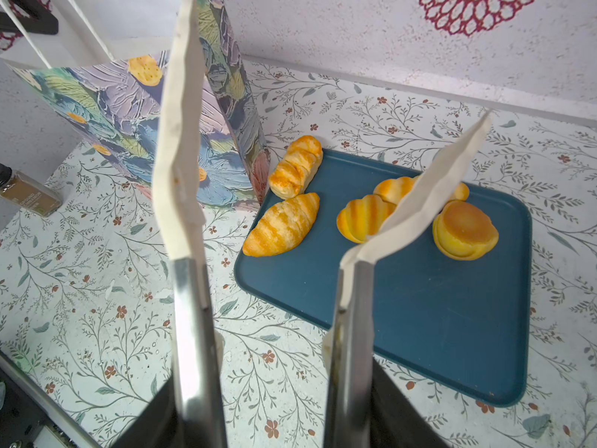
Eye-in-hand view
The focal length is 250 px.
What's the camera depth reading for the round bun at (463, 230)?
roughly 33 cm
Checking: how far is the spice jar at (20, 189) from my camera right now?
roughly 41 cm
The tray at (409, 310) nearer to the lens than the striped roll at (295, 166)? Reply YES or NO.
YES
